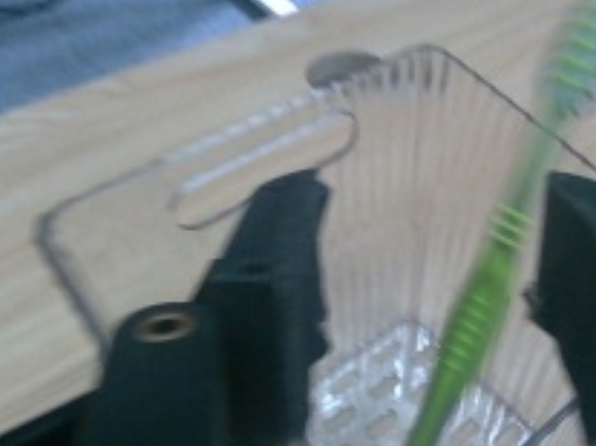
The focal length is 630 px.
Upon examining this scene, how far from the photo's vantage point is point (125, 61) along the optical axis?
1.50 metres

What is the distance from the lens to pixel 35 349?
0.818 ft

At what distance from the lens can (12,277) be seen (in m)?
0.28

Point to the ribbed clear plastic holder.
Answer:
[240, 168]

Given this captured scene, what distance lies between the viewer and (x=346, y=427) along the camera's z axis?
0.705 feet

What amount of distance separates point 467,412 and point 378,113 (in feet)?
0.36

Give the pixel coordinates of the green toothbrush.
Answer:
(485, 303)

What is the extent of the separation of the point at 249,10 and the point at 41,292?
59.35 inches

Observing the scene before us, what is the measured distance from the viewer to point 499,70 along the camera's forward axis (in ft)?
1.17

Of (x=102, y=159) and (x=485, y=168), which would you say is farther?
(x=102, y=159)

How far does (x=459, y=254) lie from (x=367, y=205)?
0.122ft

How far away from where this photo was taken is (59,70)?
4.904 ft

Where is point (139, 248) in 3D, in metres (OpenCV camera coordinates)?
(-0.036, 0.006, 0.148)

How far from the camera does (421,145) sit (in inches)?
7.28

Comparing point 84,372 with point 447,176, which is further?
point 84,372

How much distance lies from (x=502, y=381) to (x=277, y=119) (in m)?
0.13

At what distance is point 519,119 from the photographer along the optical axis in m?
0.15

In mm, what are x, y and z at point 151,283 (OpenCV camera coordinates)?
(-35, 14, 156)

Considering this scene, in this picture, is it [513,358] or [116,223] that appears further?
[513,358]
